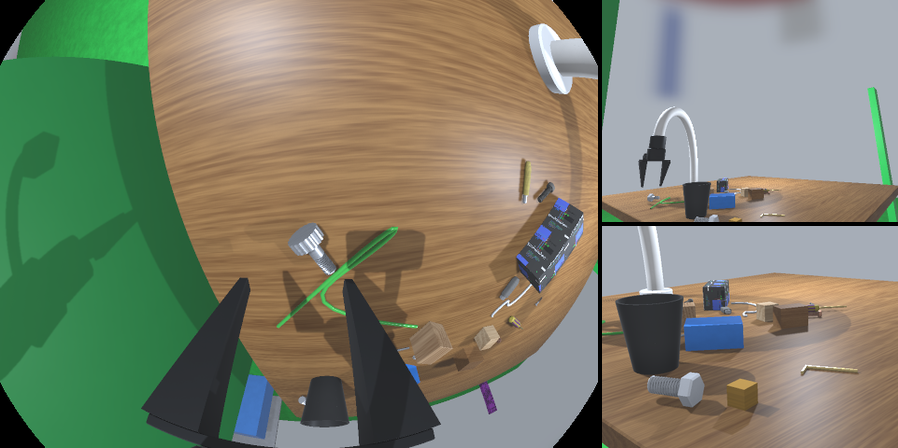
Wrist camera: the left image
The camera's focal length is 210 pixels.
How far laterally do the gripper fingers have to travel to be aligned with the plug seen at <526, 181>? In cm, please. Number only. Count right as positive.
+25.0
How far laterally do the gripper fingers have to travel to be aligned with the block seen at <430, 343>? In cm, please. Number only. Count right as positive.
+17.6
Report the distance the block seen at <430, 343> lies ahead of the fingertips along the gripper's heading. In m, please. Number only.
0.011
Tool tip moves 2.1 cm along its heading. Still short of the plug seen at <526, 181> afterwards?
Yes
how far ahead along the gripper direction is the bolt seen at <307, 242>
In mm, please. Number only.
31
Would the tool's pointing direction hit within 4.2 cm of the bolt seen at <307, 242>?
Yes
